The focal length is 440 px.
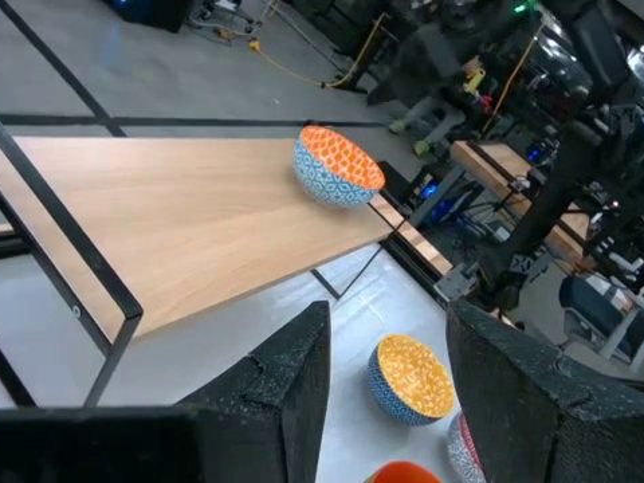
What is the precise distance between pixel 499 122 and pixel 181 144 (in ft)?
12.61

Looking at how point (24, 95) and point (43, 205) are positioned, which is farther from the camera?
point (24, 95)

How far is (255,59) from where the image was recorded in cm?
388.1

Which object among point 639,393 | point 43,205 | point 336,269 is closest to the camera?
point 639,393

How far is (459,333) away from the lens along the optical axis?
0.09 m

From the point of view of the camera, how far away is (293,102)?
362.9 centimetres

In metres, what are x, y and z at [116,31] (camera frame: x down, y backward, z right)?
(-1.334, -2.841, -1.303)

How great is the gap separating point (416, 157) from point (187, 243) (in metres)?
3.93

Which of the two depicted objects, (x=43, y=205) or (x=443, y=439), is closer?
(x=43, y=205)

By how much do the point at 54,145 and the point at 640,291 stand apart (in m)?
2.25

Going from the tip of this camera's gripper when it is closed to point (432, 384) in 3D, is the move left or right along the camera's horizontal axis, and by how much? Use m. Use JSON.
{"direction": "right", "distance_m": 0.121}

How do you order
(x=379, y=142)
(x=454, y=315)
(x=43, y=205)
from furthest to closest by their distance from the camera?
(x=379, y=142), (x=43, y=205), (x=454, y=315)

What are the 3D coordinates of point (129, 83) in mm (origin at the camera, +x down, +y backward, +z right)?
(-870, -2465, -1058)

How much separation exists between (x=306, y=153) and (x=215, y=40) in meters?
3.68

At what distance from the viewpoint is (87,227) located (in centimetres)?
31.5

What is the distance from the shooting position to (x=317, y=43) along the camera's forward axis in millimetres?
4885

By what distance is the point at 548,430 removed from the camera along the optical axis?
0.06 m

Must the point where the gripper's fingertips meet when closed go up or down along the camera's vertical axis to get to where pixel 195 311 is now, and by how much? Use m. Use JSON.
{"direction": "down", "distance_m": 0.030}

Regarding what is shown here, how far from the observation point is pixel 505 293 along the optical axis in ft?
2.46

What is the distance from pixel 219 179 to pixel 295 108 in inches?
129.35

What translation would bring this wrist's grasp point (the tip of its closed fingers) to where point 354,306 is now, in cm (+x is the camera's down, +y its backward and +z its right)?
(8.1, -56.4, 3.5)

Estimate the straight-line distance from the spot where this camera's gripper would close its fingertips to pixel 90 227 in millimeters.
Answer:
277

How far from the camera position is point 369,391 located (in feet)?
1.84

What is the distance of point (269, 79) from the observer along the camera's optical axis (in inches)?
145.86

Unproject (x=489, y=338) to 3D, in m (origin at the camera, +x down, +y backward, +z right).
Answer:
(0.019, -0.080, 0.032)

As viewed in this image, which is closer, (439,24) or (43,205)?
(43,205)

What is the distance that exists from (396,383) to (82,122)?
6.658 feet
